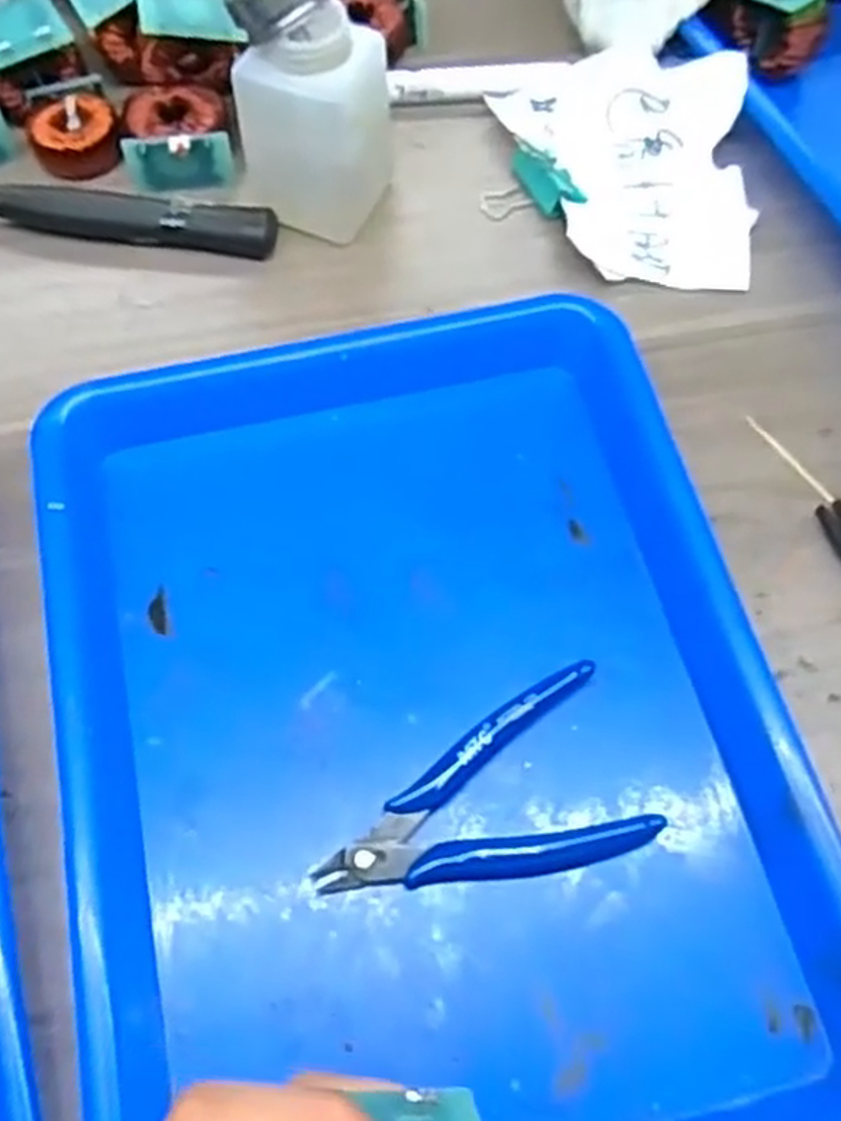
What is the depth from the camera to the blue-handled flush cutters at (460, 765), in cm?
34.4
